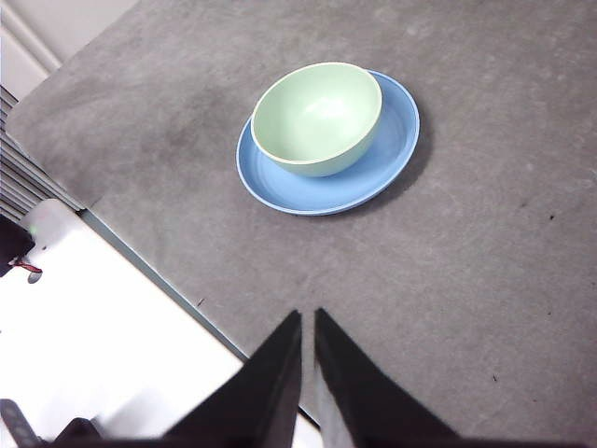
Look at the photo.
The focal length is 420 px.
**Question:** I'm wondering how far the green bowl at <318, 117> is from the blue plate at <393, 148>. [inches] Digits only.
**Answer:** 3.7

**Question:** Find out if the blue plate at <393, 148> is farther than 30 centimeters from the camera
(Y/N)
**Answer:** Y.

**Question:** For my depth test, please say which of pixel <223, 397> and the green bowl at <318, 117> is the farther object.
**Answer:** green bowl at <318, 117>

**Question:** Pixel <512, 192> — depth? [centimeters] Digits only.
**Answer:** 38.0

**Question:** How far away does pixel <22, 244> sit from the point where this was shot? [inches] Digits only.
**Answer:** 19.4

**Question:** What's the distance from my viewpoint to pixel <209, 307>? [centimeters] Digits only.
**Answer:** 40.6

